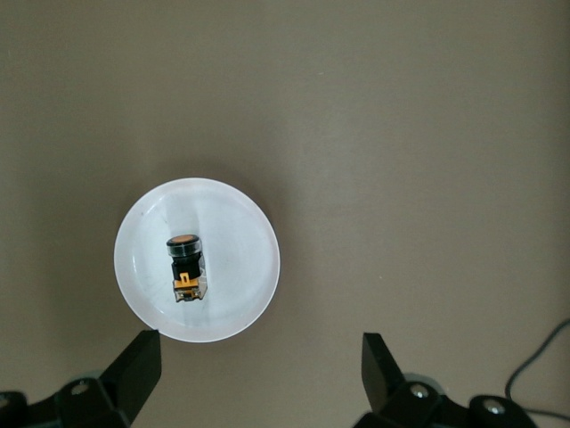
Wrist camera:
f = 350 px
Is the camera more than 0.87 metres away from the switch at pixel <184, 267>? no
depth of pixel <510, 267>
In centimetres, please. 39.4 centimetres
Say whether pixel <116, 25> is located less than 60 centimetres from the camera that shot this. yes
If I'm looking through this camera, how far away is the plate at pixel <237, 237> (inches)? 15.3 inches
